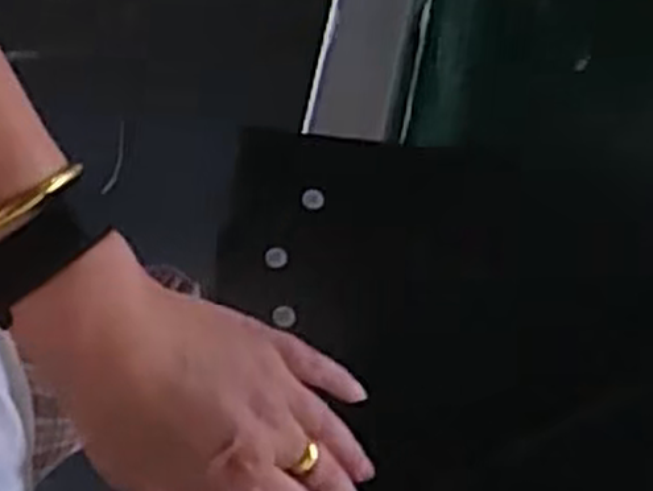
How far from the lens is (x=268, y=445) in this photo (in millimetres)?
404

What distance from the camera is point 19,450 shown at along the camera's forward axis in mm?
469

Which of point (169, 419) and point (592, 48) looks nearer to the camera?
point (169, 419)

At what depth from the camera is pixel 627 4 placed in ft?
2.096

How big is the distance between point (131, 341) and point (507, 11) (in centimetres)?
36.0

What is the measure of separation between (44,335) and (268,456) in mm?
101

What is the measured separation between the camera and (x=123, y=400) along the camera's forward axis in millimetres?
376

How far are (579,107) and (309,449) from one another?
0.930 feet

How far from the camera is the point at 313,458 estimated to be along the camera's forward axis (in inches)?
16.70

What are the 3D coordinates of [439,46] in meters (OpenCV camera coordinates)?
(0.066, -0.117, 0.618)

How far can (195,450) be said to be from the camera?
0.385m

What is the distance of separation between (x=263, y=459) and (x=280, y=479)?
0.014 m

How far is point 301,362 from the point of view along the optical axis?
0.440 m

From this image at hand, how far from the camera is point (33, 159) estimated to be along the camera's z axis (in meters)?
0.361

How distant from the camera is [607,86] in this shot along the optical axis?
0.610 meters

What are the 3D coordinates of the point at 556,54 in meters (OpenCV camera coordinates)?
(0.133, -0.111, 0.619)

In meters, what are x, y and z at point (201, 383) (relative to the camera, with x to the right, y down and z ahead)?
(-0.048, 0.053, 0.391)

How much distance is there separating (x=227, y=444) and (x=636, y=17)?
1.283 feet

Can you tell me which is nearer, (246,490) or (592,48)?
(246,490)

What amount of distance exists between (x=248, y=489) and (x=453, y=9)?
34.8cm
